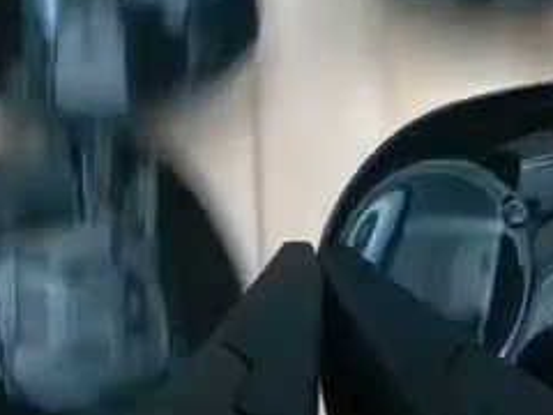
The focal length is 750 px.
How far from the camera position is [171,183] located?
7.91 inches

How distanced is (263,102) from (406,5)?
0.216 ft

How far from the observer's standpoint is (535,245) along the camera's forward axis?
11.9 cm

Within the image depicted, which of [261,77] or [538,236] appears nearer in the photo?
[538,236]

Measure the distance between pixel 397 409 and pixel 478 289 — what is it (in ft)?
0.17

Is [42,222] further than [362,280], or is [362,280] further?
[42,222]

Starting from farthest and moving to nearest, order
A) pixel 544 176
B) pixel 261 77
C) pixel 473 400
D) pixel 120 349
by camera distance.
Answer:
pixel 261 77
pixel 120 349
pixel 544 176
pixel 473 400

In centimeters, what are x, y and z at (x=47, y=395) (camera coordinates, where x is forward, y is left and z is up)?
(17.3, 5.3, -4.3)

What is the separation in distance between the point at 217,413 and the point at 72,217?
0.14 m

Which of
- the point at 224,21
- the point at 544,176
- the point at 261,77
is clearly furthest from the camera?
the point at 261,77

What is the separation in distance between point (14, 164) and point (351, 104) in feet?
0.35

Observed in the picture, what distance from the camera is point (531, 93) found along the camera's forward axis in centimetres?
12.0

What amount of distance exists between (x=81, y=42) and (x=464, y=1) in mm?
123

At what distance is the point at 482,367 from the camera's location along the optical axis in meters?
0.07

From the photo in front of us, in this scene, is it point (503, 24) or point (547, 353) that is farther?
point (503, 24)

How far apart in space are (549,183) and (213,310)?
95 mm

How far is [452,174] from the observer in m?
0.12

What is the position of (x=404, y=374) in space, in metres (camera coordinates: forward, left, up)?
(0.070, -0.012, -0.015)

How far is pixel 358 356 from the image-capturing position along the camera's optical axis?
0.08 m

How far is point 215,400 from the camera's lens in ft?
0.21

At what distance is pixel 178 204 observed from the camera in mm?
199

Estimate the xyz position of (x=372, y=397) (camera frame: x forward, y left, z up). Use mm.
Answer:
(77, -10, -19)

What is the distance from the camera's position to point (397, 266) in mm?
114
